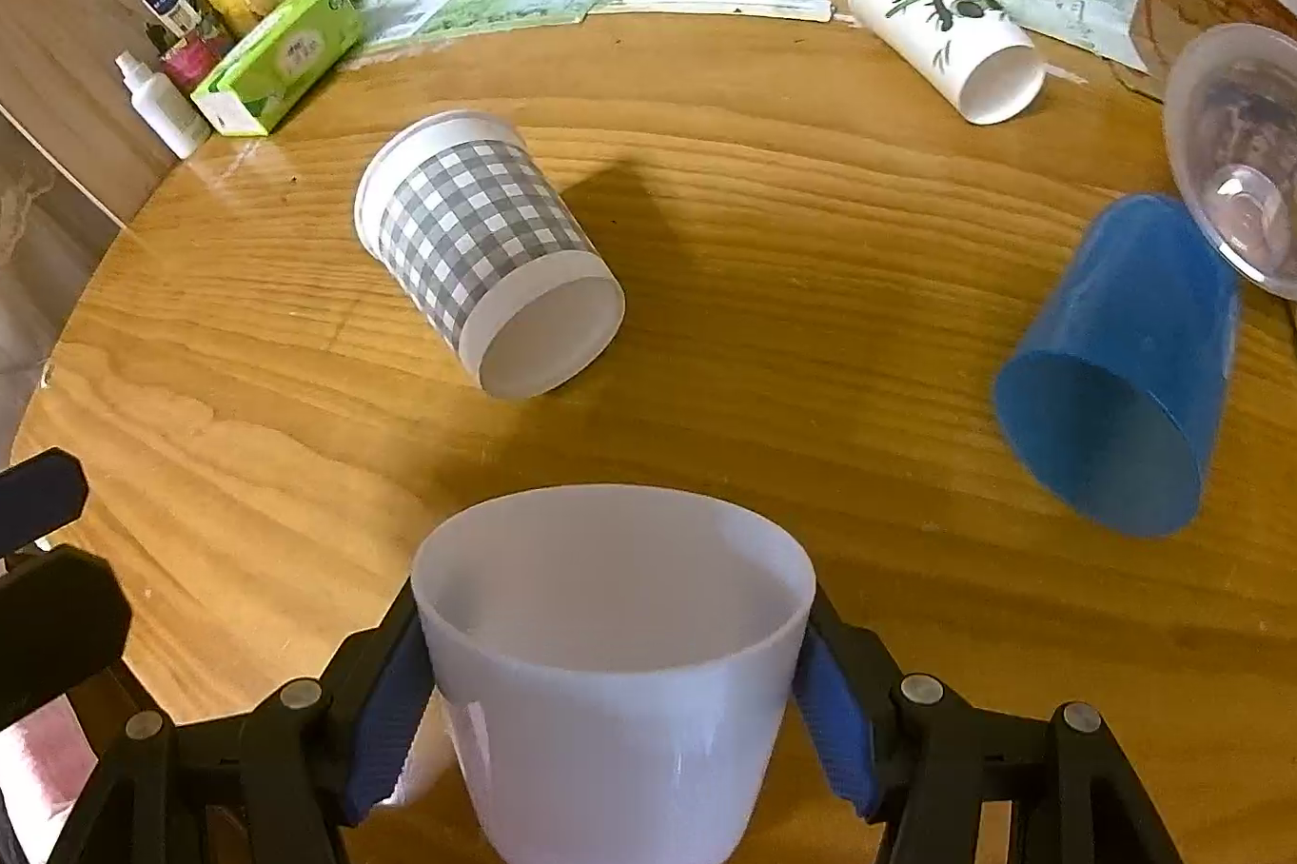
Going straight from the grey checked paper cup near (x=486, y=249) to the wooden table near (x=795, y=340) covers 10 cm.
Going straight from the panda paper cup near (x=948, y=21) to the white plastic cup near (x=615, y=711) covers 27 cm.
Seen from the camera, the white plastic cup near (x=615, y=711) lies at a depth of 8 cm.
